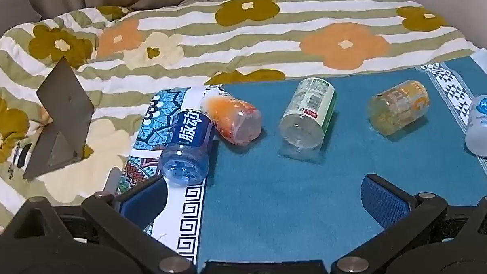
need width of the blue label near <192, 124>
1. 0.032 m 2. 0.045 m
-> 2. 0.045 m
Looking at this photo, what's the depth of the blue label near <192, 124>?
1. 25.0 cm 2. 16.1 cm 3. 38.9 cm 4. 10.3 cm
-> 3. 38.9 cm
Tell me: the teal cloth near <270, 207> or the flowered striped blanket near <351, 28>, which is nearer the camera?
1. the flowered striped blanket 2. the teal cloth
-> 2. the teal cloth
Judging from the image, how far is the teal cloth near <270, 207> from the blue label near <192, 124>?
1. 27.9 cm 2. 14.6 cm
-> 2. 14.6 cm
